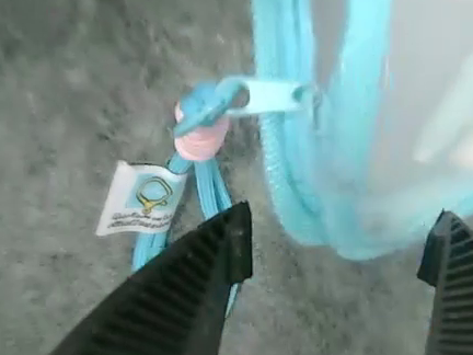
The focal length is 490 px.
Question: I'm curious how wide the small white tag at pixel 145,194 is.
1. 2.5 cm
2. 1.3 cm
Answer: 1. 2.5 cm

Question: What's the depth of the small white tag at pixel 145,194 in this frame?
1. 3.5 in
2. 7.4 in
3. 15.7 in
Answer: 2. 7.4 in

